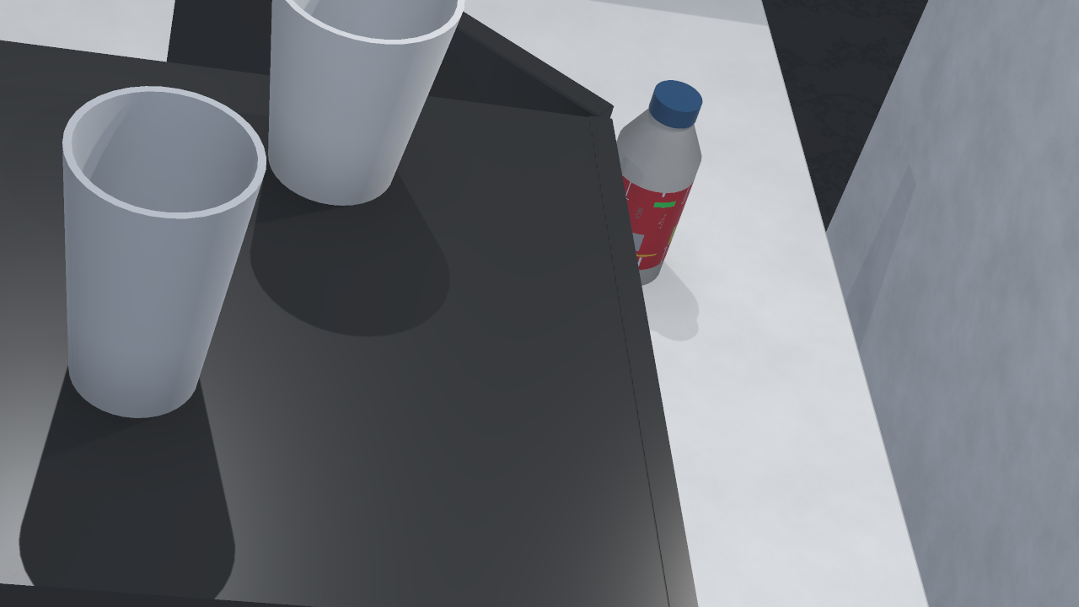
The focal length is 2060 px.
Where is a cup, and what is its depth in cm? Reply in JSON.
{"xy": [147, 257], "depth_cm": 70.4}
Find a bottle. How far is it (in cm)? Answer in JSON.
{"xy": [659, 169], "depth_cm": 124.3}
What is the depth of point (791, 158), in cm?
144.6
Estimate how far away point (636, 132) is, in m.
1.25
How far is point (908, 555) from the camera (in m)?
1.20
